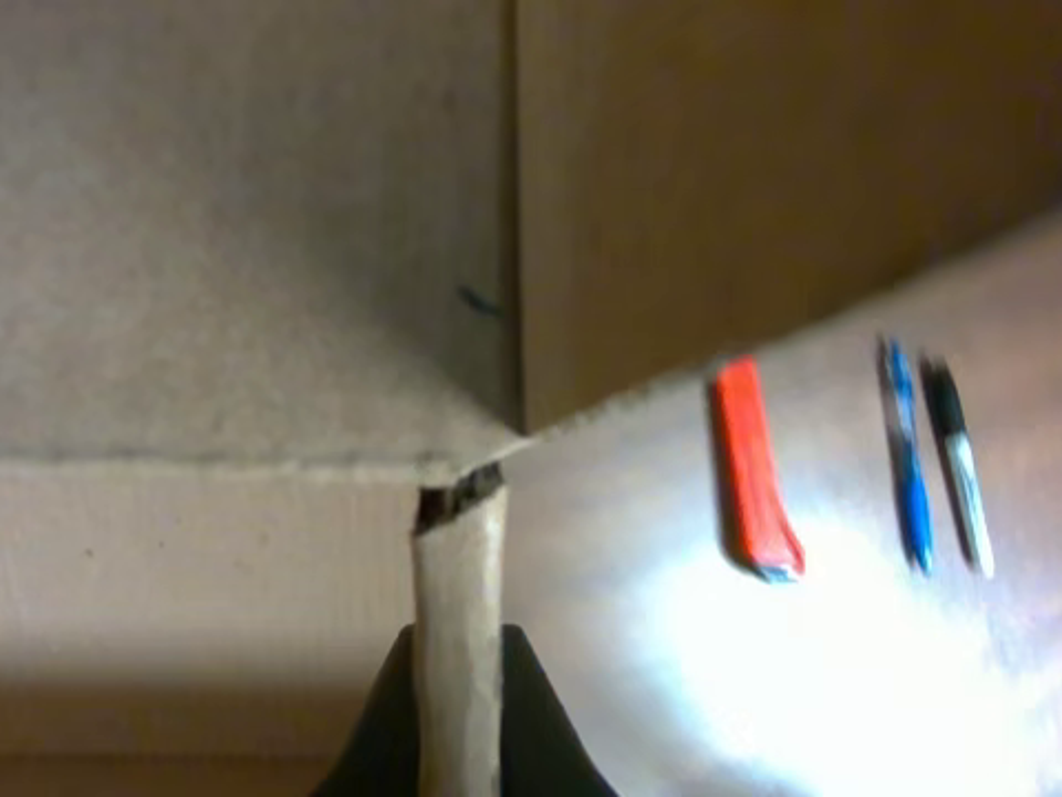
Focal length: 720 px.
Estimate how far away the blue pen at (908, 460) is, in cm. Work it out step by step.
True size ≈ 14.4 cm
Edges: (895, 341), (920, 570)
Size in pixels = √((920 − 895)² + (570 − 341)²) = 230 px
Distance from the camera = focal length × true size / size in pixels = 720 × 14.4 / 230 = 45.1 cm
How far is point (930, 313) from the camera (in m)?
0.455
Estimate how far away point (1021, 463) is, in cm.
46.9
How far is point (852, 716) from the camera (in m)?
0.432
